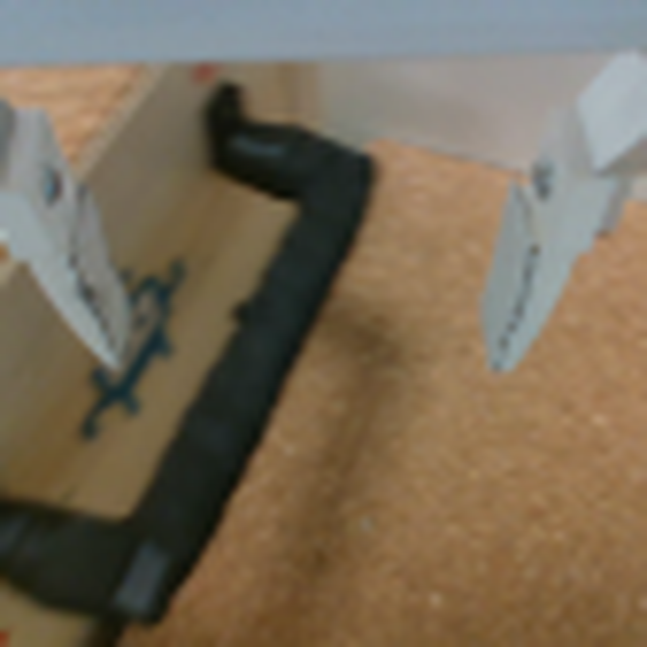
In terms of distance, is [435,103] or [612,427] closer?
[612,427]

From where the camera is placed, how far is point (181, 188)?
1.153 ft

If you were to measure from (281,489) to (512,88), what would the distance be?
27.9 cm

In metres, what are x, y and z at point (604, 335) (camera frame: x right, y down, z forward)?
(0.164, 0.006, 0.489)

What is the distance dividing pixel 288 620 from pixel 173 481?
0.533 ft

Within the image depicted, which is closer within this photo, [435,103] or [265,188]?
[265,188]

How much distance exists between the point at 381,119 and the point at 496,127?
0.081 meters

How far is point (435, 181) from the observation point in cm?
55.3

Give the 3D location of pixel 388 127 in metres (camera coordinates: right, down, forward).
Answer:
(0.040, -0.137, 0.562)

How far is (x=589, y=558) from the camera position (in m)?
0.421

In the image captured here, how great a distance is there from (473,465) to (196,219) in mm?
204

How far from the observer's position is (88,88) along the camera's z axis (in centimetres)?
29.1

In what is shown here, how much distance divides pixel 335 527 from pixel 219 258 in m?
0.155

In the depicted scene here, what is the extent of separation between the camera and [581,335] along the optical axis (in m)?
0.490

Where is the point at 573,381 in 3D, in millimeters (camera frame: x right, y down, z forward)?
(141, 33, 474)

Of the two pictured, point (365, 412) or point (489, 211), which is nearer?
point (365, 412)

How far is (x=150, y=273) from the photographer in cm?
35.0

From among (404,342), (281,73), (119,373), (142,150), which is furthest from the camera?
(404,342)

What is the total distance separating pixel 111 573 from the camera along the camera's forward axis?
263mm

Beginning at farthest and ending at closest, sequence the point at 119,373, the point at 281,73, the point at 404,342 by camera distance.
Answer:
1. the point at 404,342
2. the point at 281,73
3. the point at 119,373

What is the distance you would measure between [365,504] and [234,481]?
0.162m

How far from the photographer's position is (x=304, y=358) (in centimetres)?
48.7

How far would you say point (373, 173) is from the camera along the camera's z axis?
361 mm
